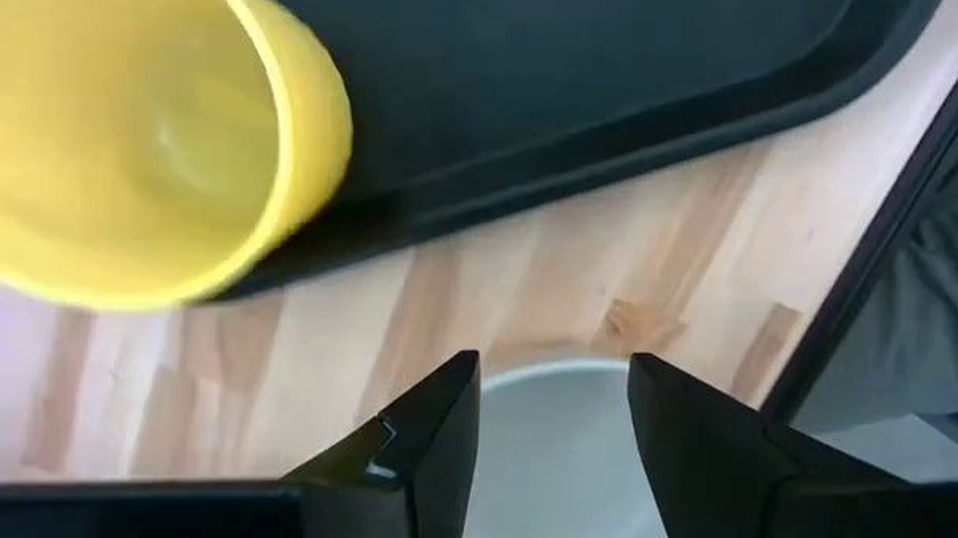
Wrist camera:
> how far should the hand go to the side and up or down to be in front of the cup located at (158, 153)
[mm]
left: 145 mm, up: 36 mm
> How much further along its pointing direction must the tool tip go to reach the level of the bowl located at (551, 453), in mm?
126 mm
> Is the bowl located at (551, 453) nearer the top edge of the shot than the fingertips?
no
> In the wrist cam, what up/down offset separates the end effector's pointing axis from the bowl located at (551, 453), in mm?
down: 121 mm
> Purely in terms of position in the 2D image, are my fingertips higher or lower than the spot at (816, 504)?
higher
